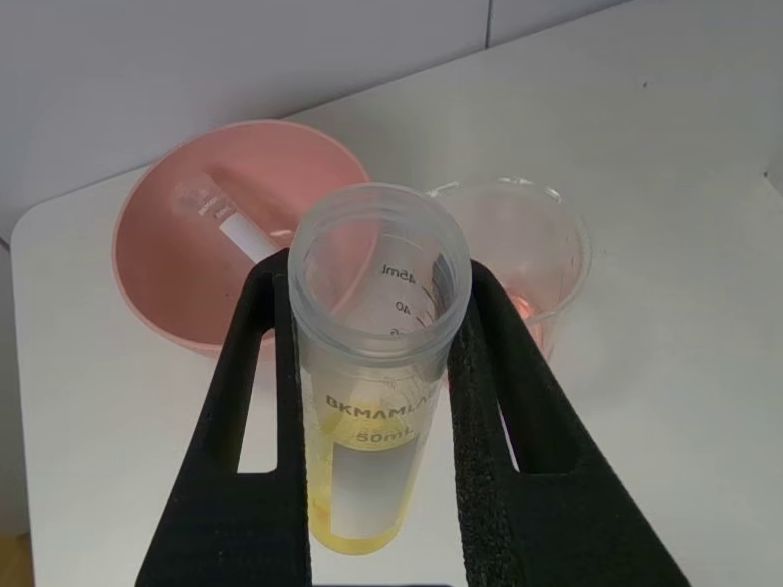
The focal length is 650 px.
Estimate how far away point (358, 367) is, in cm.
10.7
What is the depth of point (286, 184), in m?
0.415
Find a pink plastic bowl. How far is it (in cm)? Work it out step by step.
Pixel: (275, 162)
Endpoints: (137, 315), (302, 125)
Apparent size = √((302 − 137)² + (315 − 125)²) = 252 px
Real size ≈ 14.5 cm
Distance = focal length × real size / apparent size = 650 × 14.5 / 252 = 37.4 cm
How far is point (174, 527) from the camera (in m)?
0.073
